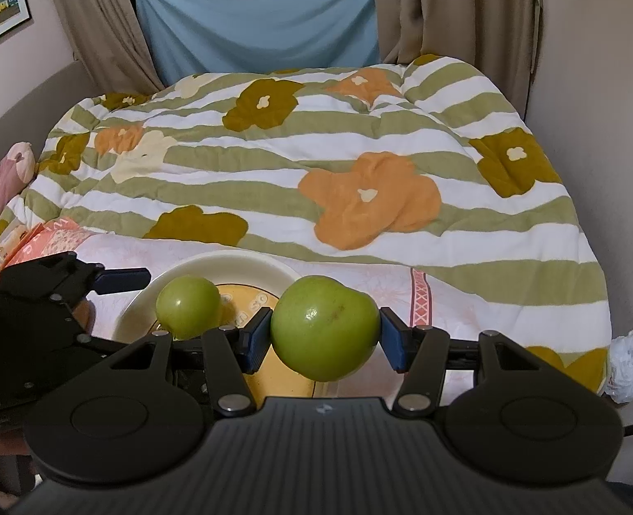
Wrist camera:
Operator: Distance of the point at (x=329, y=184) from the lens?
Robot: approx. 0.606 m
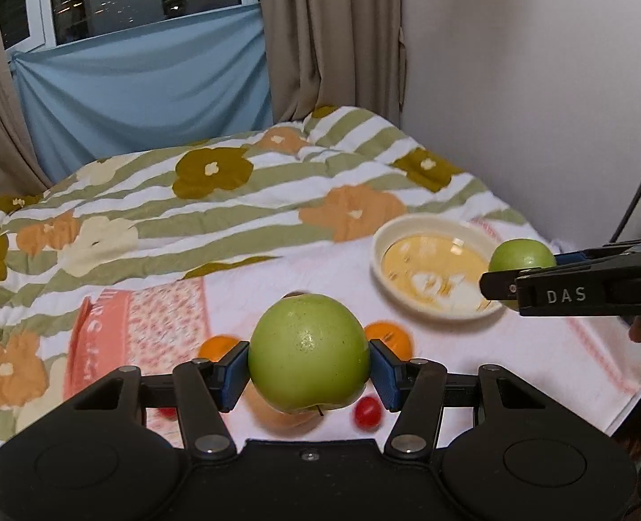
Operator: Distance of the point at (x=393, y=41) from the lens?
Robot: approx. 1.256 m
